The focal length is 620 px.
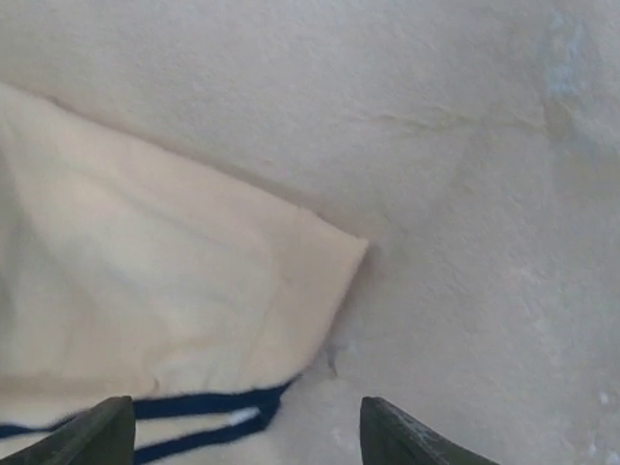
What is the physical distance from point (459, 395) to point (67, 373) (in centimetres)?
15.1

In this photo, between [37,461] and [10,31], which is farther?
[10,31]

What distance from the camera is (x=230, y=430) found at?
22.8 cm

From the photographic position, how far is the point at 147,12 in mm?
203

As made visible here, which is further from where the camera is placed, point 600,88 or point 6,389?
point 6,389

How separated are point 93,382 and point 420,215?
143 millimetres

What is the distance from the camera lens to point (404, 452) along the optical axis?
0.101 metres

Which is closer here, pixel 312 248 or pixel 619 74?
pixel 619 74

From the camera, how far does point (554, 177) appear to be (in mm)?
187

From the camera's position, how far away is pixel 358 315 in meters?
0.209

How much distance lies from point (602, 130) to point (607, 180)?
0.047ft

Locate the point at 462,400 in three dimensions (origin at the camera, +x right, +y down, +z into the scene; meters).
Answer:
(0.050, 0.056, 0.207)

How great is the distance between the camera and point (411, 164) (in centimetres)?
19.5

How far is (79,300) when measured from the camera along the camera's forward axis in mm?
230

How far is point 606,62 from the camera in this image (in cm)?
17.9

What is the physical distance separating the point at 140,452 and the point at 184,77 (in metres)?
0.147

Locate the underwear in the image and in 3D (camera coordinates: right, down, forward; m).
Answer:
(96, 263), at (-0.081, 0.012, 0.226)

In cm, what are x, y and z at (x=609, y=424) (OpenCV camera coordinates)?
(9.3, 6.0, 19.8)
